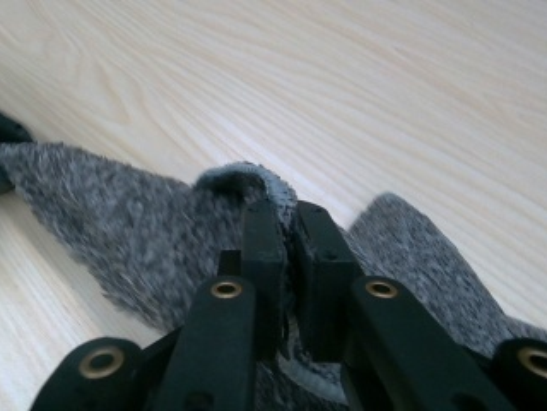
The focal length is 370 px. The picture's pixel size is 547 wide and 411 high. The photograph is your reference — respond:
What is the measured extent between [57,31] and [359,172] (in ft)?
0.848

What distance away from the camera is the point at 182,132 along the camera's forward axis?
23.6 centimetres

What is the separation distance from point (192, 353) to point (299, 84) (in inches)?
9.39

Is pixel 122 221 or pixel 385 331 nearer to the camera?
pixel 385 331

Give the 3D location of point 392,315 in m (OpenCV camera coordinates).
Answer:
(0.021, 0.019, 0.066)

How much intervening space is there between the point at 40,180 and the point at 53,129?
0.068 metres

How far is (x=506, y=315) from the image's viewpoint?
0.611ft

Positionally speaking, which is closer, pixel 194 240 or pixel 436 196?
pixel 194 240

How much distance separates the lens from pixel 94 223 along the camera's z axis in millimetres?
170

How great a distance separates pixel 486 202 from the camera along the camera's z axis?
0.223 metres

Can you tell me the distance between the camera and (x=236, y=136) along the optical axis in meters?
0.237

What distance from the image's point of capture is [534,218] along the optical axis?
0.220 meters

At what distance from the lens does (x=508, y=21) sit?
0.322 m

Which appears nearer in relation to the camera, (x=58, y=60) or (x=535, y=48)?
(x=58, y=60)

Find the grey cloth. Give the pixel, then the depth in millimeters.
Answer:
(135, 233), 167 millimeters

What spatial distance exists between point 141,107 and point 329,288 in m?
0.212

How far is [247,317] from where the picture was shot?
0.212 ft

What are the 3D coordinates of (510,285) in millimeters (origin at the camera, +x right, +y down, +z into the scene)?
(121, 41, 198)
